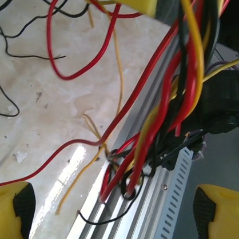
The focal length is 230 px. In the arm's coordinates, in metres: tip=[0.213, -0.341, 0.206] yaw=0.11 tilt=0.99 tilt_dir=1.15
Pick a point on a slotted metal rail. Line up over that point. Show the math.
Slotted metal rail: pixel (173, 190)
Spot straight below the gripper: (2, 192)
Error right in the image ≈ 0.279 m
Error up in the image ≈ 0.007 m
Image right, in the arm's axes = (cos(yaw), sin(yaw)) = (cos(0.11), sin(0.11)) = (0.994, 0.110)
Image up, in the arm's axes = (-sin(yaw), cos(yaw)) = (-0.110, 0.994)
Move = error right * image right + error up * image up = 0.279 * (0.994, 0.110) + 0.007 * (-0.110, 0.994) = (0.277, 0.038) m
New position = tip + move = (0.213, -0.341) + (0.277, 0.038) = (0.490, -0.303) m
Distance to move = sqrt(0.277^2 + 0.038^2) = 0.280 m
Lined up before the move (within 0.02 m)? 0.280 >= 0.02, so no
